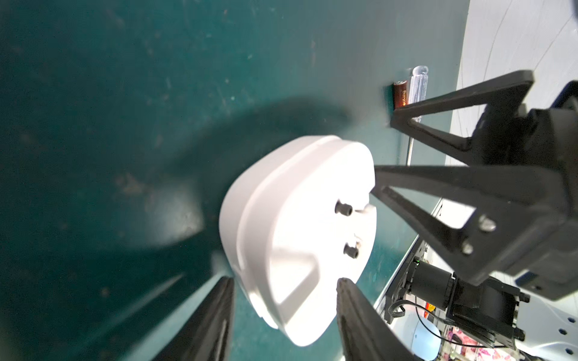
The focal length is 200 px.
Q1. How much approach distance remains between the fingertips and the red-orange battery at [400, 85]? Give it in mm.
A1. Approx. 162 millimetres.

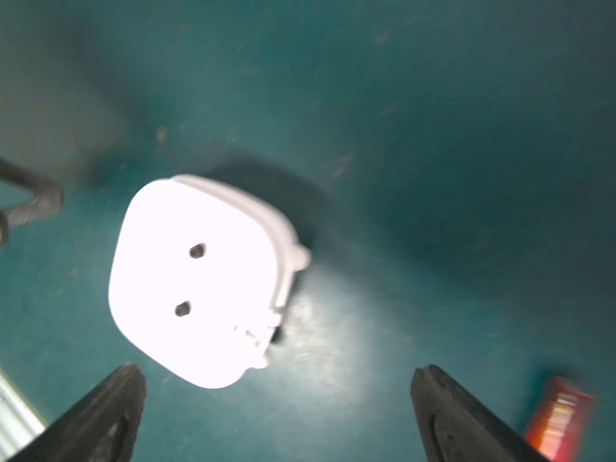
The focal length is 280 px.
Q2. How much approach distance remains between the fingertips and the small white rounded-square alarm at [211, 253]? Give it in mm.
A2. Approx. 60 millimetres.

